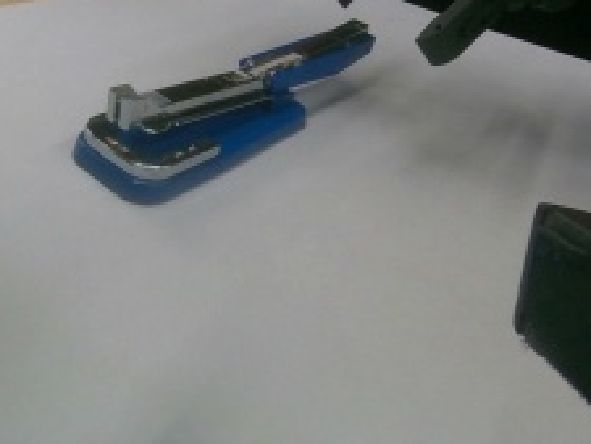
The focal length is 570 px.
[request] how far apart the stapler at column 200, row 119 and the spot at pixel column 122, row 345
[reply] The segment joining the stapler at column 200, row 119 and the spot at pixel column 122, row 345 has a length of 12.3 cm.
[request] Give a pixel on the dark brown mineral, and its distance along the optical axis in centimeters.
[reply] I can't find the dark brown mineral in this picture.
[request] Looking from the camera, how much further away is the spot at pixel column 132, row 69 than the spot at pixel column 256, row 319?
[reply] Relative to the camera, the spot at pixel column 132, row 69 is deeper than the spot at pixel column 256, row 319 by 13.1 cm.
